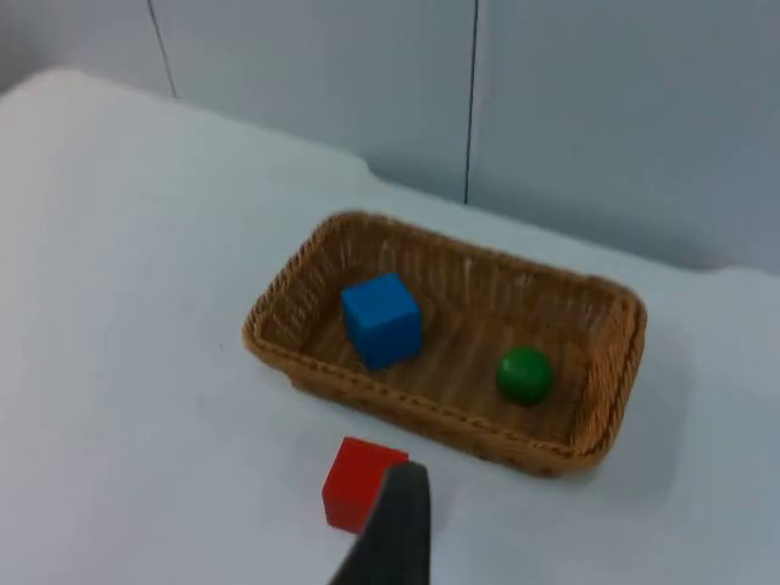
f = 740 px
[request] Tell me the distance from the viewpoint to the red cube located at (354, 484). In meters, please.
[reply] ~0.507 meters
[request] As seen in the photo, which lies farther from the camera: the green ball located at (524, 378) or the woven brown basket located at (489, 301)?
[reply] the woven brown basket
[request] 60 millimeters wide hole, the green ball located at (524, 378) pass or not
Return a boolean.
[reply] true
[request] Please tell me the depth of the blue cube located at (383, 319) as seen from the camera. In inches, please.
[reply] ~23.1 inches
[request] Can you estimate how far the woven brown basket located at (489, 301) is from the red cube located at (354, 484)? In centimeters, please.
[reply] ~22.6 centimeters
